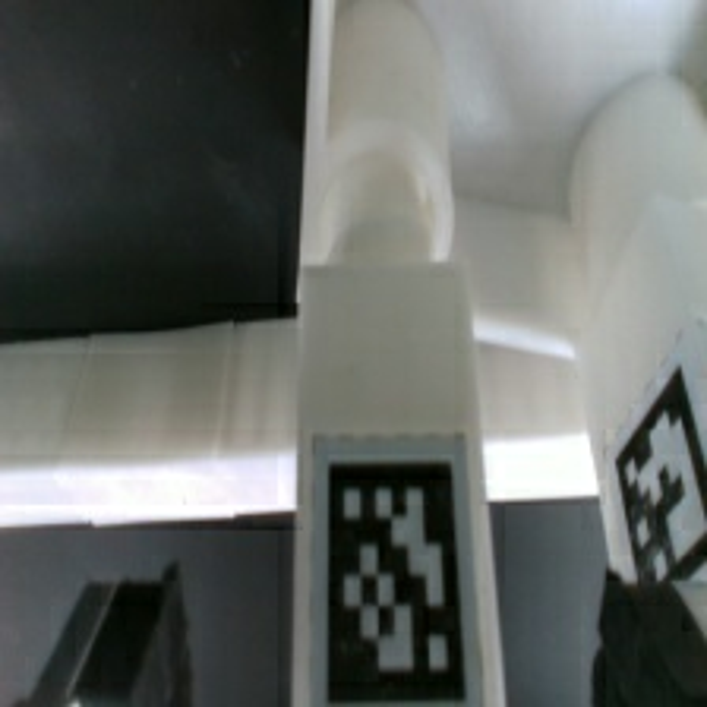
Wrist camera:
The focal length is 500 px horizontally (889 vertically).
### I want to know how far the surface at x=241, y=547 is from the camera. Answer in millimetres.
238

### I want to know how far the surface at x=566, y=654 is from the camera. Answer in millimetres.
287

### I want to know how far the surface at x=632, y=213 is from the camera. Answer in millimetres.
102

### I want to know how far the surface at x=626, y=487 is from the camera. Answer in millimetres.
97

